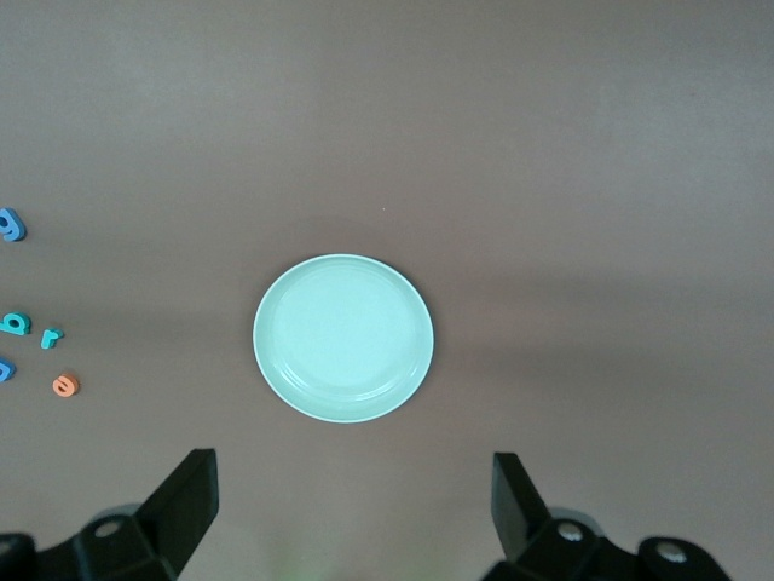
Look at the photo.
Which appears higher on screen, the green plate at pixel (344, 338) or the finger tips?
The green plate at pixel (344, 338) is higher in the photo.
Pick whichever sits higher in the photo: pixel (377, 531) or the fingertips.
The fingertips are higher in the photo.
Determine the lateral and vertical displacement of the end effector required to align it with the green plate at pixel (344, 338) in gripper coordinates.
Move the gripper 1.5 in left and 1.4 in down.
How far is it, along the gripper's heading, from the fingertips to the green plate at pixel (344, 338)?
14.7 in more.
